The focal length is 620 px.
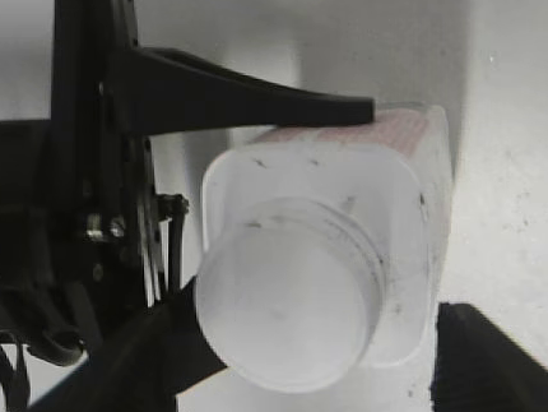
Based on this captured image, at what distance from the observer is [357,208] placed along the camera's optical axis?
0.439ft

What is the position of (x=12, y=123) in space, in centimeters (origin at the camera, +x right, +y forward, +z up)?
(-7.2, 17.9, 2.3)

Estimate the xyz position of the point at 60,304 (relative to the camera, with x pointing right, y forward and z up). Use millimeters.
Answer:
(-58, 174, -27)

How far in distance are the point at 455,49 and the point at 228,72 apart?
9.5cm

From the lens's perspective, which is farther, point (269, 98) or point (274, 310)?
point (269, 98)

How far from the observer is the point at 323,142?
5.64 inches

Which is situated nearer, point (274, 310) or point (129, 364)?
point (129, 364)

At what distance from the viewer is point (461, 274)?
247 millimetres

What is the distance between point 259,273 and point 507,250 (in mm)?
150

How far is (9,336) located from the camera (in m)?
0.198

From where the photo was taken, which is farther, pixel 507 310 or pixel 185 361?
pixel 507 310

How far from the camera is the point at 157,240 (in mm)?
206

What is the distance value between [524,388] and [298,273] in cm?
4.6

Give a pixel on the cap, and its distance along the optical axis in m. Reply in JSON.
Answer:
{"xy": [283, 309], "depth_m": 0.119}

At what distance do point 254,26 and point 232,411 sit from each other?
7.34 inches

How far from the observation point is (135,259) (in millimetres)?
196

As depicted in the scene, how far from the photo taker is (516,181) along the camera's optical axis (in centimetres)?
22.8

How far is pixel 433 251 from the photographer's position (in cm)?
14.4
